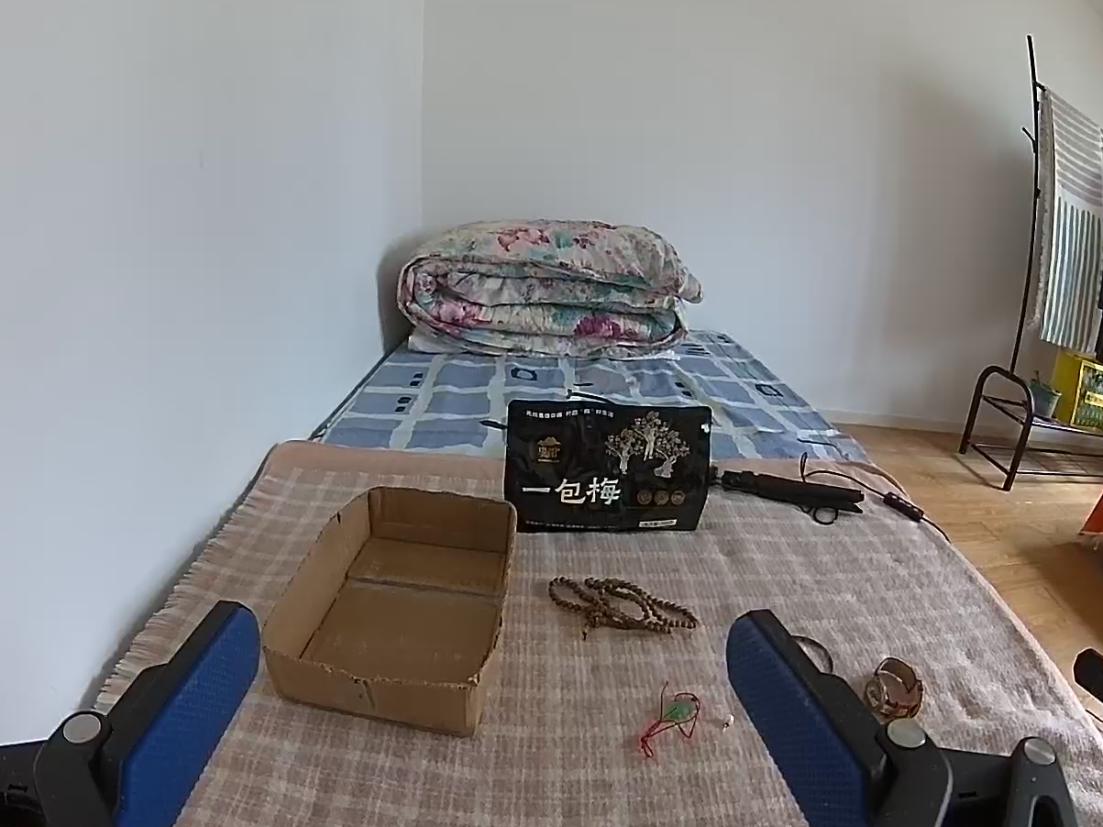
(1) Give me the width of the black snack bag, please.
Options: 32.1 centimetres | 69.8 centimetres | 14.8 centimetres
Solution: 14.8 centimetres
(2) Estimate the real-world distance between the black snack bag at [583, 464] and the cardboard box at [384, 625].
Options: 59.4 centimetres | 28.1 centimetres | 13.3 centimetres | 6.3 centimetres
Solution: 28.1 centimetres
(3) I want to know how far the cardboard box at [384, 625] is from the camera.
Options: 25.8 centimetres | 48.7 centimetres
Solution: 48.7 centimetres
